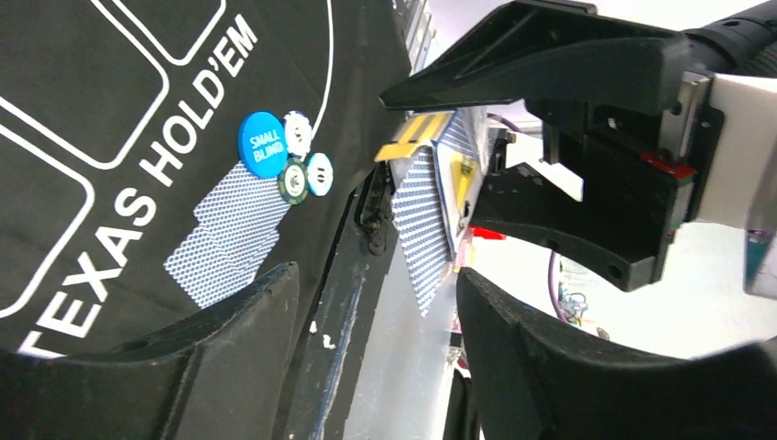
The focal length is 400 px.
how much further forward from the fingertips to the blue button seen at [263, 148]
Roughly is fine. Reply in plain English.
It's 15 cm.
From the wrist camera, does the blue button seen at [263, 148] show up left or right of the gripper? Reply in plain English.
I'd say left.
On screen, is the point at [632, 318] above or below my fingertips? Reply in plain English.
The point at [632, 318] appears below the fingertips in the 2D image.
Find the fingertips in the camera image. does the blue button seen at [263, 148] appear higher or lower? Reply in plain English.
In the camera image, the blue button seen at [263, 148] appears higher than the fingertips.
